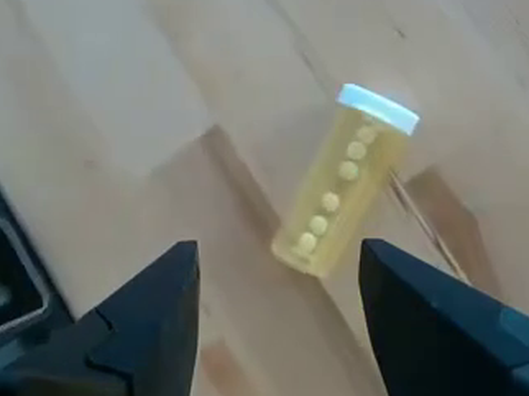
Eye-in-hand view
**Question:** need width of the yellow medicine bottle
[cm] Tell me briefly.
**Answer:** The yellow medicine bottle: about 2.6 centimetres.

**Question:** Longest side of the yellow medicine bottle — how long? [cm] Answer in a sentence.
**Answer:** My estimate is 6.8 centimetres.

